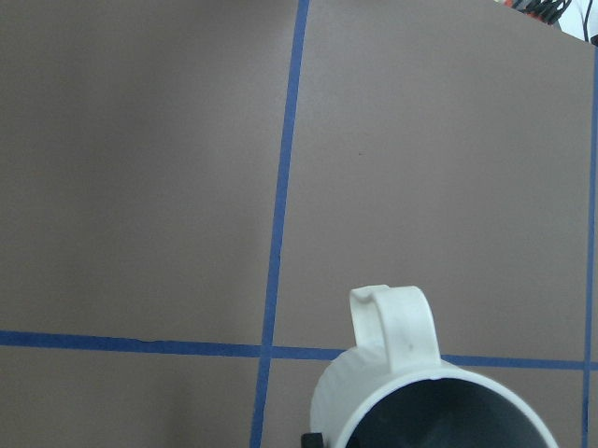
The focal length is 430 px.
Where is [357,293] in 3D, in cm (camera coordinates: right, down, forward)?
(2.5, 2.8, 18.5)

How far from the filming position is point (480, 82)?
47.4 centimetres

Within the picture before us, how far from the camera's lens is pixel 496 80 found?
48.3 cm

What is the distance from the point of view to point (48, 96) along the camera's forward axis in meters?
0.316

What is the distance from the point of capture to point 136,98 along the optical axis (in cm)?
33.9

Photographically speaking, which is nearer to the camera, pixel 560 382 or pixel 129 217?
pixel 129 217

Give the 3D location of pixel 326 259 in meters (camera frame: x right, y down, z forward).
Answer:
(0.024, 0.030, 0.389)

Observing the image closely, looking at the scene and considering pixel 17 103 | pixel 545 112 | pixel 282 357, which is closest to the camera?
pixel 17 103

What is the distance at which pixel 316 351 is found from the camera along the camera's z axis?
0.378 metres

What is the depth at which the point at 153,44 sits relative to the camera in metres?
0.347

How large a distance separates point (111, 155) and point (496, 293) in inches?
15.50

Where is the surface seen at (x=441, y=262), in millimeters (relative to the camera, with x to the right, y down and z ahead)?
(142, 36, 436)

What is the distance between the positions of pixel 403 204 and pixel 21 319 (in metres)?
0.330

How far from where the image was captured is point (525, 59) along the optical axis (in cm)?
50.2

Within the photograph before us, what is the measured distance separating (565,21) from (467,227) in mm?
479

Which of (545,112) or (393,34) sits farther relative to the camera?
(545,112)

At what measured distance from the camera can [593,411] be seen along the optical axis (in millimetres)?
500

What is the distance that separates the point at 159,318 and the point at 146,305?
0.014m

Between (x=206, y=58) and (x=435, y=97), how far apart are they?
0.235 metres

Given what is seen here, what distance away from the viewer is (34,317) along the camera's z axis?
0.302 meters

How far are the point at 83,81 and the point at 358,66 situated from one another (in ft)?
0.789

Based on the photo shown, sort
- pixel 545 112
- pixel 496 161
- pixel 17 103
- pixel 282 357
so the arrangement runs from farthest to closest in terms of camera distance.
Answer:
pixel 545 112
pixel 496 161
pixel 282 357
pixel 17 103

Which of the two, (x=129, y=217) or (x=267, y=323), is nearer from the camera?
(x=129, y=217)
